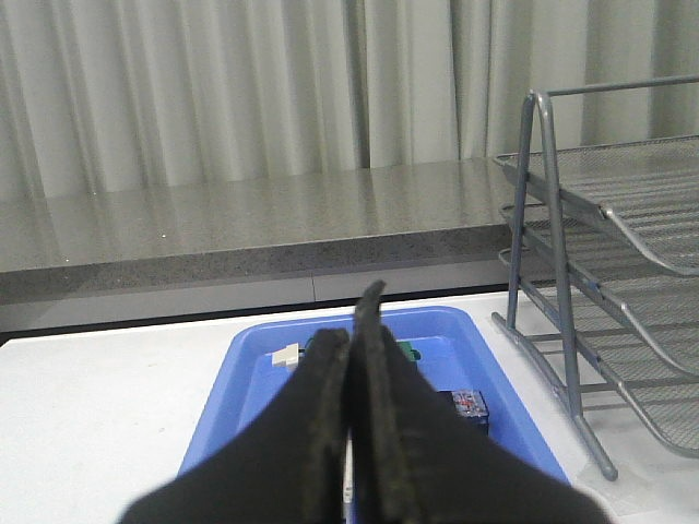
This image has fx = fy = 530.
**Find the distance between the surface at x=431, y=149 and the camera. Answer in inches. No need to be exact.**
Roughly 49 in from the viewpoint.

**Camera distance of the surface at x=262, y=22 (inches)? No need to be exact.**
Depth: 46 in.

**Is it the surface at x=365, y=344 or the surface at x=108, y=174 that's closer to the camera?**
The surface at x=365, y=344 is nearer the lens.

